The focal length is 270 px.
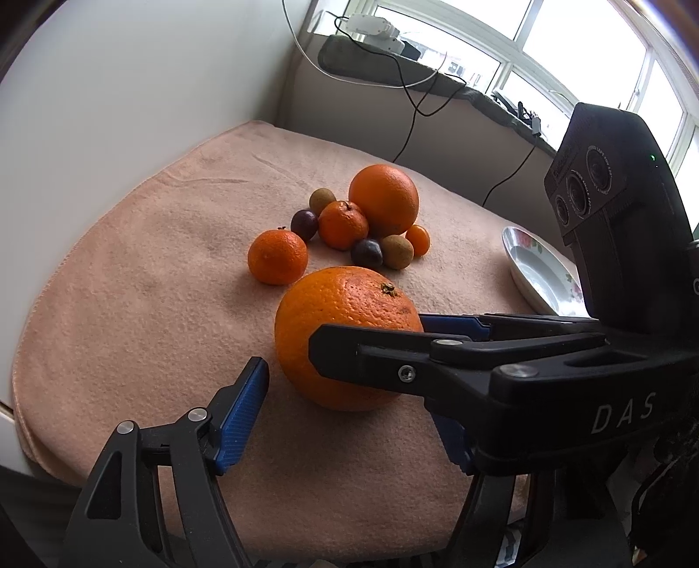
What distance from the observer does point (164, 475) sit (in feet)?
0.251

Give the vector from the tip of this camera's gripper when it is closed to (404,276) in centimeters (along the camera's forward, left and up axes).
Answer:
(8.1, -4.8, 4.6)

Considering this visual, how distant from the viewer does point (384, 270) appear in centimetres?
20.7

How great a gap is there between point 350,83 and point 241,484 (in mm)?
584

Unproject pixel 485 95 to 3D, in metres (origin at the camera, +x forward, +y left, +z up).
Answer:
(0.386, -0.288, 0.400)

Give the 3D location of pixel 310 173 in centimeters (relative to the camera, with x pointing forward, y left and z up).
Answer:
(28.6, 3.9, 13.4)

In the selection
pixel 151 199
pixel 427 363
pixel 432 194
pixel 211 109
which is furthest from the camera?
pixel 432 194

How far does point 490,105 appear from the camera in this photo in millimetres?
393

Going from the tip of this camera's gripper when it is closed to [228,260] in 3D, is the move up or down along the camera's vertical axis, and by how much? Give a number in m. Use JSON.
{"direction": "up", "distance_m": 0.055}

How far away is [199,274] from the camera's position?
15.2cm

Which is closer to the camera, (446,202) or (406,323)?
(406,323)

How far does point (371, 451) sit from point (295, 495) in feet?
0.144

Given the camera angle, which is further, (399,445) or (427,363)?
(399,445)

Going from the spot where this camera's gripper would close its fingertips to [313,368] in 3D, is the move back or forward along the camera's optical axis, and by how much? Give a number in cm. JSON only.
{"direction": "back", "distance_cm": 3.2}

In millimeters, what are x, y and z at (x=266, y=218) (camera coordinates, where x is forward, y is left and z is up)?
(211, 64, 60)

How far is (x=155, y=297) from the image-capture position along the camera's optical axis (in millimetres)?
129

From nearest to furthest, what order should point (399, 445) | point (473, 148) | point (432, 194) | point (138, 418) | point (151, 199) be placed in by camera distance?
point (138, 418) → point (399, 445) → point (151, 199) → point (432, 194) → point (473, 148)

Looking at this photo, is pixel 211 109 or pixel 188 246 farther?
pixel 211 109

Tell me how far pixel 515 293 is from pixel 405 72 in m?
0.439

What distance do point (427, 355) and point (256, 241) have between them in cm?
12.0

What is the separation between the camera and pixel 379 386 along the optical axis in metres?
0.073

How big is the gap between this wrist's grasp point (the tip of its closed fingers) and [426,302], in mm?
97

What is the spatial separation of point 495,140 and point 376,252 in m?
0.481

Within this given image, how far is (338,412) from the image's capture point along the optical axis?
126 millimetres

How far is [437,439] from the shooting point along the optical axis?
12.8 cm

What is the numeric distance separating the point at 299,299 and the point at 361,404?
50 millimetres

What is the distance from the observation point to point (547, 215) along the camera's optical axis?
53.1 centimetres
